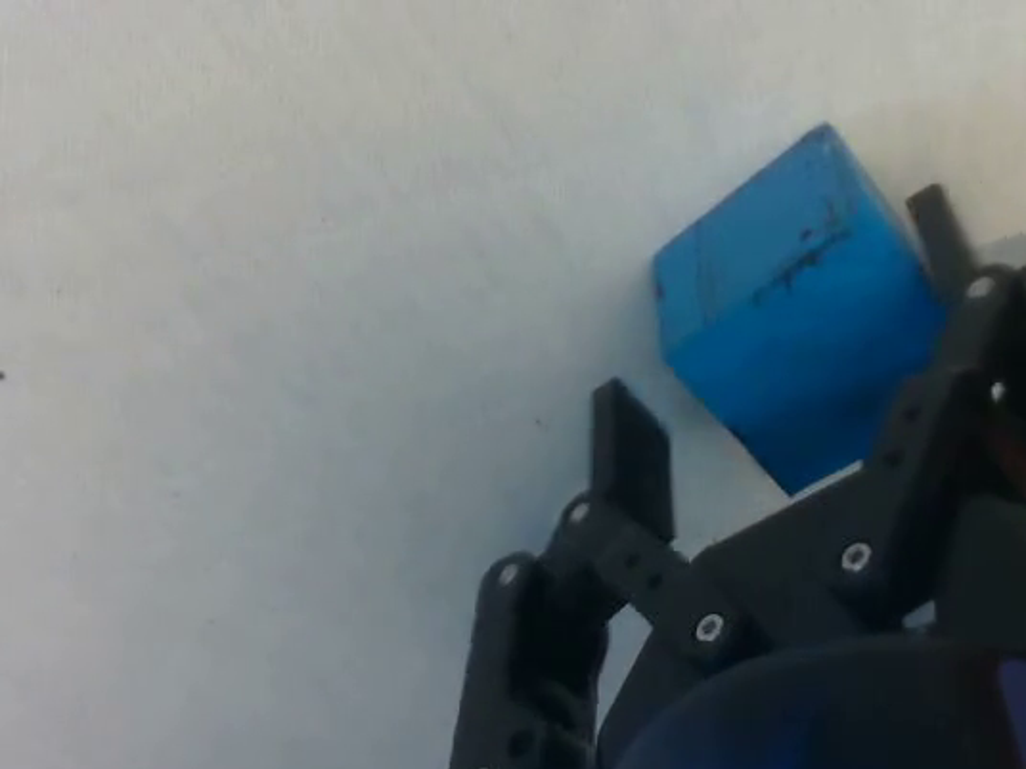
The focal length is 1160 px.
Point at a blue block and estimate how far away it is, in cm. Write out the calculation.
Position in the image: (797, 297)
Opposite edges: (700, 401), (906, 239)
Span in the image = √((906 - 700)² + (401 - 239)²) = 262 px
Real span ≈ 5.0 cm
Depth = focal length × real span / span in the image = 1160 × 5.0 / 262 = 22.1 cm
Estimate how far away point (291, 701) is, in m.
0.348
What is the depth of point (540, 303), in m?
0.275
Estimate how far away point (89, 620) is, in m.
0.330
